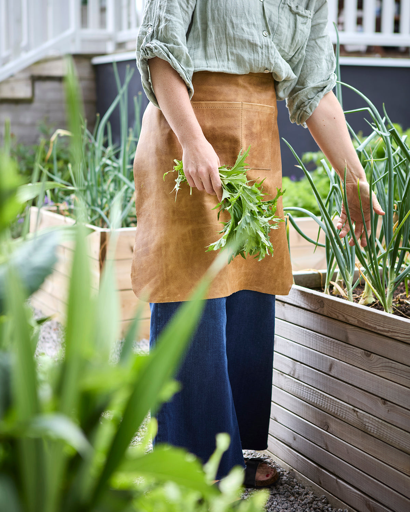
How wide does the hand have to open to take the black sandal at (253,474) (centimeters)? Somewhere near 9.2 centimeters.
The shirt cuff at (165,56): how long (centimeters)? Roughly 15.8 centimeters.
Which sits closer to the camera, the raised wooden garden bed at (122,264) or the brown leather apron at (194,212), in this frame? The brown leather apron is nearer.
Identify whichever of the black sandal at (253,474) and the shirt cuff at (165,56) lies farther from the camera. Probably the black sandal.
